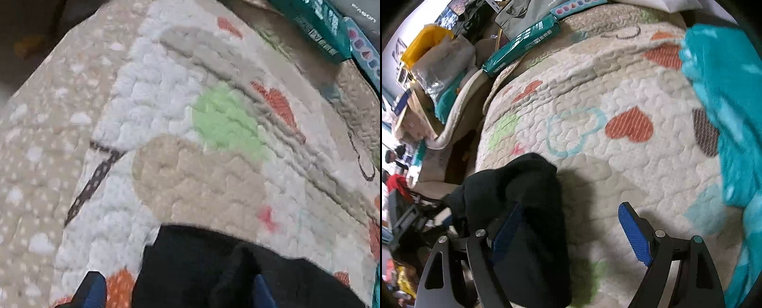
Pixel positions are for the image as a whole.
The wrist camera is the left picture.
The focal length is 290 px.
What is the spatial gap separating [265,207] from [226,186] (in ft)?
0.176

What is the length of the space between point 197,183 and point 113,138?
0.069m

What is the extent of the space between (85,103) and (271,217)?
0.189 m

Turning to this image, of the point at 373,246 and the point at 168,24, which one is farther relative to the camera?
the point at 373,246

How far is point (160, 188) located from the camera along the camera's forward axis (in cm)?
19.4

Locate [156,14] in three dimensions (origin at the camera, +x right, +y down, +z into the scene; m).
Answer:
(-0.036, -0.158, 0.298)

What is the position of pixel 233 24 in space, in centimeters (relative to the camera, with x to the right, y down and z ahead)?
(6.4, -19.0, 39.0)

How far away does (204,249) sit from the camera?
170mm

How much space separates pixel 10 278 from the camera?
125 mm

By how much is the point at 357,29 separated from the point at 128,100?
0.592m

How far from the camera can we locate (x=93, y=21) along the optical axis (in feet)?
0.936

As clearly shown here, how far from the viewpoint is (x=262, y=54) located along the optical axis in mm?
404

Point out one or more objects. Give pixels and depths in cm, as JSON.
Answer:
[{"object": "quilted blanket", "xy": [181, 147], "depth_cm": 22.2}]

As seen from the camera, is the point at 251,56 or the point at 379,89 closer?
the point at 251,56

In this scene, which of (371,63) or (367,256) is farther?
(371,63)

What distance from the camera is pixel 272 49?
46.1 cm

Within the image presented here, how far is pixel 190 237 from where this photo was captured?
174mm

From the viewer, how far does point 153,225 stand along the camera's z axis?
178mm
